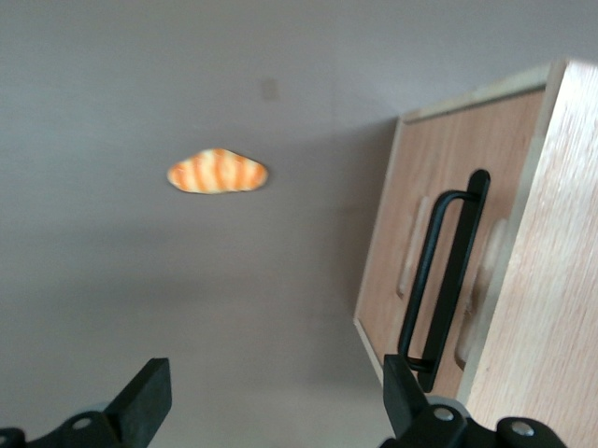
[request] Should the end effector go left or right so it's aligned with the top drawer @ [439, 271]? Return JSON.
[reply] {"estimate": "right"}
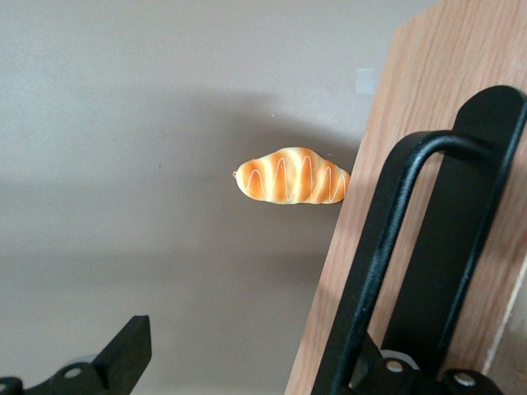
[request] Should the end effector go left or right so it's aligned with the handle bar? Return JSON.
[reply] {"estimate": "right"}
